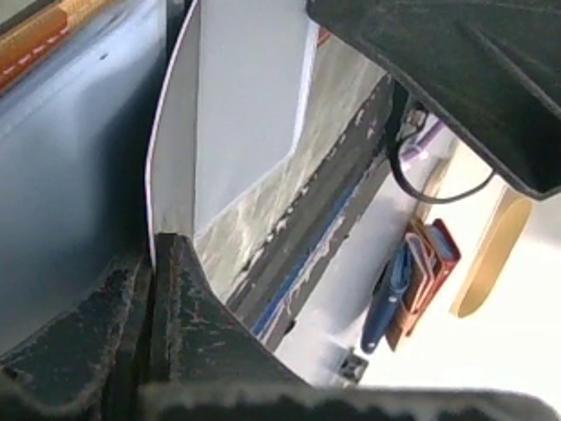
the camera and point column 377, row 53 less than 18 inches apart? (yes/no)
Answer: yes
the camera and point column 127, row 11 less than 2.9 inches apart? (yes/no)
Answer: no
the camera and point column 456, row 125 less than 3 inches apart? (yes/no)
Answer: no
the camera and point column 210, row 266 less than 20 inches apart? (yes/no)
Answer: yes
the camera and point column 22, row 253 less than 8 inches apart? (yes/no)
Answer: yes
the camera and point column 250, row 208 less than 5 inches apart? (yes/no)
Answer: no
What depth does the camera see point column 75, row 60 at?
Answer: approximately 4.2 inches
